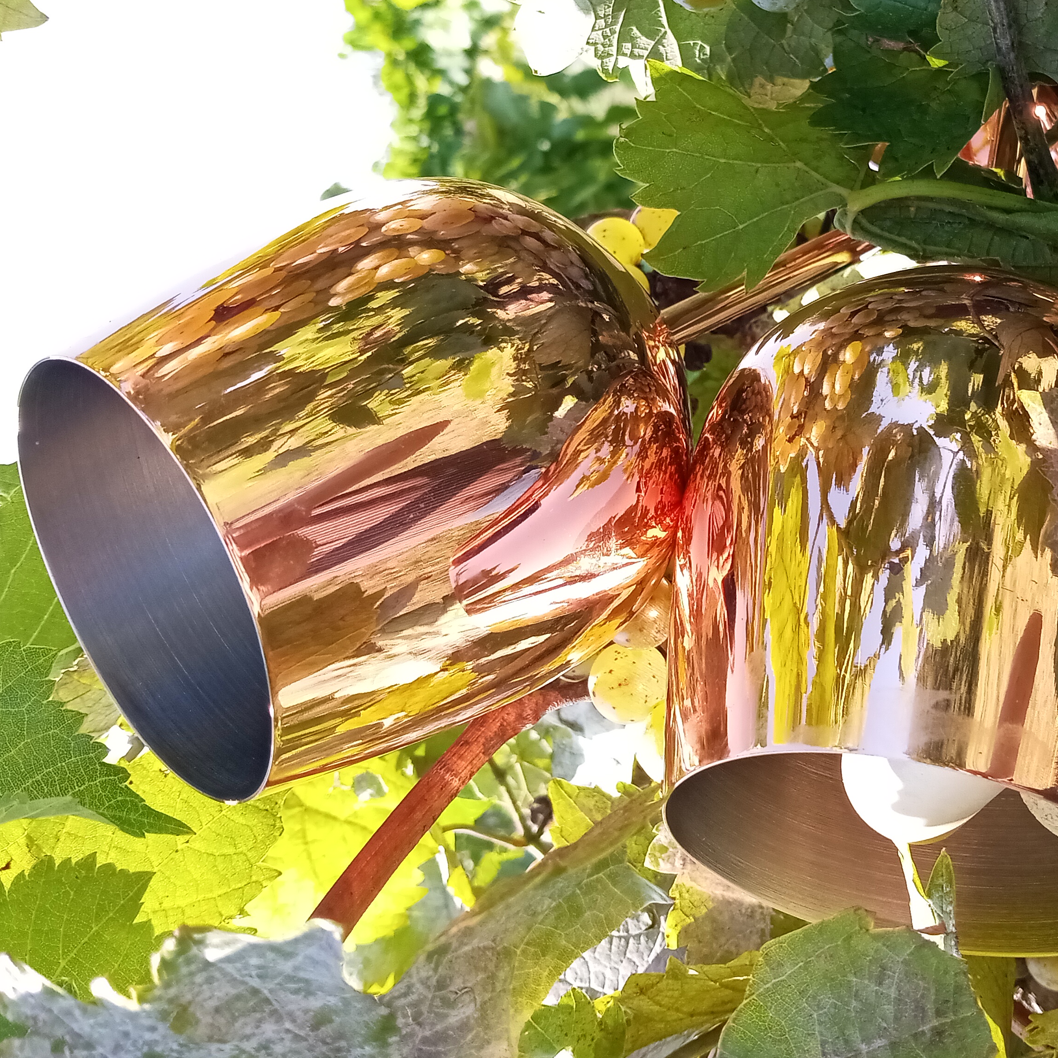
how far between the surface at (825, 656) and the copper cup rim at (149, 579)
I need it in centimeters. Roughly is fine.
11 cm.

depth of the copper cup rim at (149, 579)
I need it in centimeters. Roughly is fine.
34 cm.

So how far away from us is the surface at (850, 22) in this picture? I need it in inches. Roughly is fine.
14 in.

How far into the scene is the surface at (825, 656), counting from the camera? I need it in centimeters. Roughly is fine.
30 cm.

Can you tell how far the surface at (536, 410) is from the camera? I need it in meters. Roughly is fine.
0.32 m.

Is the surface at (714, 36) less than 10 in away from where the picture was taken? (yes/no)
No.

